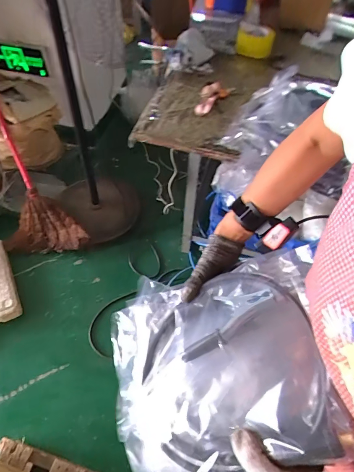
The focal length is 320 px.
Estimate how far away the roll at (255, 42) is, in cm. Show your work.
Edges: (236, 36), (272, 45)
Physical size ≈ 12.1 cm
Apparent size = √((272 - 236)² + (45 - 36)²) = 37 px
Depth = focal length · physical size / apparent size = 320 · 12.1 / 37 = 104.6 cm
